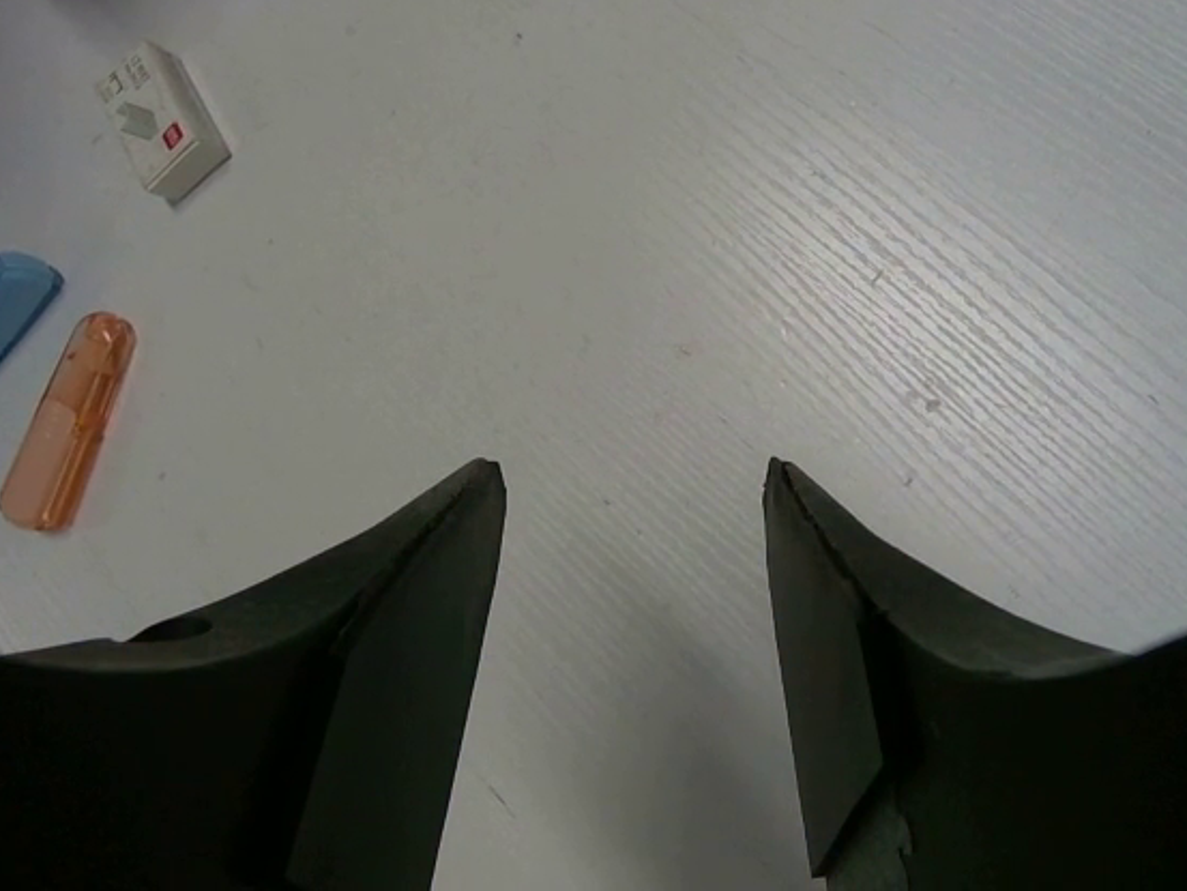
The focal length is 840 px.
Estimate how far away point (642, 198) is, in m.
0.274
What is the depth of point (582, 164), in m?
0.281
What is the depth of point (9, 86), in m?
0.360
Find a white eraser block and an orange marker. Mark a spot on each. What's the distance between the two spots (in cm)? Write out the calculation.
White eraser block: pixel (174, 144), depth ≈ 31.0 cm
Orange marker: pixel (50, 473), depth ≈ 31.2 cm
Difference across the image ≈ 13.2 cm
Depth difference = 31.2 - 31.0 = 0.2 cm
Total distance = sqrt(difference across the image^2 + depth difference^2) = sqrt(13.2^2 + 0.2^2) = 13.2 cm
